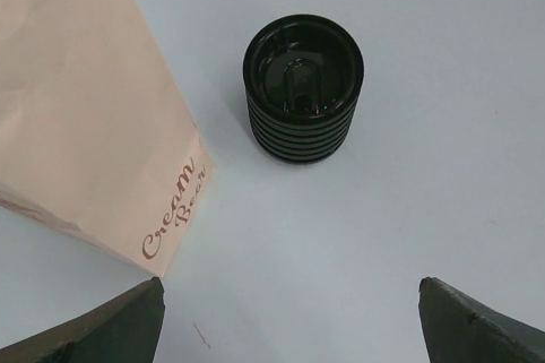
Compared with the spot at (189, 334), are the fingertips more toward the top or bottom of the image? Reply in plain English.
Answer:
The fingertips are closer to the top edge than the spot at (189, 334).
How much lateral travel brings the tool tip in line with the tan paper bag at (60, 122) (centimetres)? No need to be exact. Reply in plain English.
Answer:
Maybe 10 cm left.
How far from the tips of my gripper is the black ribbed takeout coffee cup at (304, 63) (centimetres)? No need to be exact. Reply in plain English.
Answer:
About 25 cm straight-line.
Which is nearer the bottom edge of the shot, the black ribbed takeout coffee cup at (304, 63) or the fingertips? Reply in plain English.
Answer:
The fingertips are nearer the bottom of the shot than the black ribbed takeout coffee cup at (304, 63).
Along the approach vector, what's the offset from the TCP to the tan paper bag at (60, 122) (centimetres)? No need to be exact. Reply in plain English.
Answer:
Estimated 9 cm.
